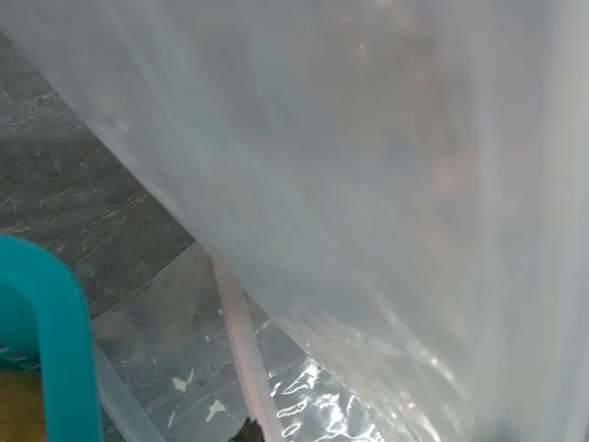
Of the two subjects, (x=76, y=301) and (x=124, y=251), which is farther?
(x=124, y=251)

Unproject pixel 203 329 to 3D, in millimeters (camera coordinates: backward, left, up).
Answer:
(-242, 51, -61)

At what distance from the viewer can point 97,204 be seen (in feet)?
0.875

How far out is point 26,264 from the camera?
0.149 m

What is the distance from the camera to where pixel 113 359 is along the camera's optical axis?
234mm

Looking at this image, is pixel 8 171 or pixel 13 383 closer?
pixel 13 383

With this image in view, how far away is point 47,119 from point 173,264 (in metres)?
0.122

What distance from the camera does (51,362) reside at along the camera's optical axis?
139 millimetres

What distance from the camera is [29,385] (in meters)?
0.196

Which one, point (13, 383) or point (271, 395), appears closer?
point (13, 383)

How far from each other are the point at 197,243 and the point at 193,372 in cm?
7.3

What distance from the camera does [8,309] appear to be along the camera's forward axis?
0.169 meters

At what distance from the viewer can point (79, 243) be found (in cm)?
25.8

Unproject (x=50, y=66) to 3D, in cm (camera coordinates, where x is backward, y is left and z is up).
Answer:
(-30.0, 15.7, 9.6)

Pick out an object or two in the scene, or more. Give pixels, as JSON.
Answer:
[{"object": "zipper bag", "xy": [393, 173]}]

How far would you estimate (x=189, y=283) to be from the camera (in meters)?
0.251

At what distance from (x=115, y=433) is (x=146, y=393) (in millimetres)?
21

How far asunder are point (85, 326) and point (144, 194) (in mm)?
138
